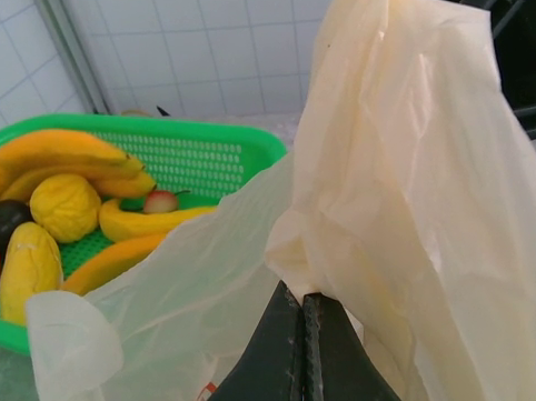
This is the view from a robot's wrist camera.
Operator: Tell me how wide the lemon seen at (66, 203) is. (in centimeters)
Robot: 7.4 cm
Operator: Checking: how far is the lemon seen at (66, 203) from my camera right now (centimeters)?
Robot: 45.4 cm
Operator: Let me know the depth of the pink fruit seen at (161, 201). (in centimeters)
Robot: 47.5 cm
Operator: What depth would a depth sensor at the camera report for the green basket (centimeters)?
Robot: 48.1 cm
